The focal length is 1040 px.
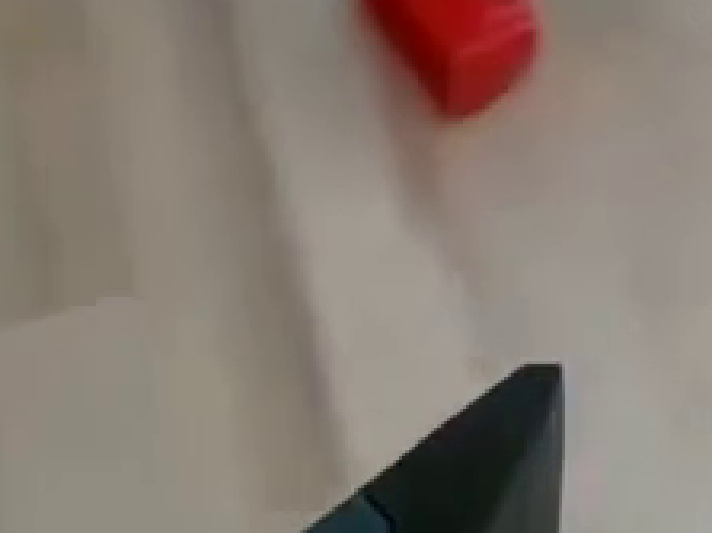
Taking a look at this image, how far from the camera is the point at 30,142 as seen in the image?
363 millimetres

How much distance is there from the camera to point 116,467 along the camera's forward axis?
1.023 feet

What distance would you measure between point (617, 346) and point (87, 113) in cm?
18.9

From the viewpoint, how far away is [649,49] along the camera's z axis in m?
0.346

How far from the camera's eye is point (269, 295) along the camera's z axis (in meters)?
0.327

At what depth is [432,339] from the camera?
313 millimetres

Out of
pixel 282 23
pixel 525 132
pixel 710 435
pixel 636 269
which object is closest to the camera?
pixel 710 435

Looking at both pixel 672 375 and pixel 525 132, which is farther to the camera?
pixel 525 132

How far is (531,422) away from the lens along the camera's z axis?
87 millimetres

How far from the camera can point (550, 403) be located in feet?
0.307

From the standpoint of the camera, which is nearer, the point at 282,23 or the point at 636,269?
the point at 636,269

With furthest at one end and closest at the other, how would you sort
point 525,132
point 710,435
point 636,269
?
point 525,132 > point 636,269 > point 710,435

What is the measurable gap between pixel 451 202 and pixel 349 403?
7.1 cm

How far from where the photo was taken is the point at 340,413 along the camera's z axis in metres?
0.308

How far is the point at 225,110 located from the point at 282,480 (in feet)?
0.414

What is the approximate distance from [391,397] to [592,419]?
0.059 m

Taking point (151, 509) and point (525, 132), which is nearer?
point (151, 509)

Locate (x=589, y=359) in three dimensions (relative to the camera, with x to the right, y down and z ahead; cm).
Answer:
(6.9, 2.8, 30.2)

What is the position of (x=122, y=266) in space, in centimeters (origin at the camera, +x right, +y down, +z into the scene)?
(-6.7, 0.0, 33.9)

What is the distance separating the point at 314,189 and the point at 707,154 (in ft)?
0.420

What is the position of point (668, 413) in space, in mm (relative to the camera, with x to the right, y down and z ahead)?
(90, 43, 291)

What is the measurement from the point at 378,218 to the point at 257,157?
4.6 centimetres

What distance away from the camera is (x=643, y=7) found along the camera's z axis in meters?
0.354
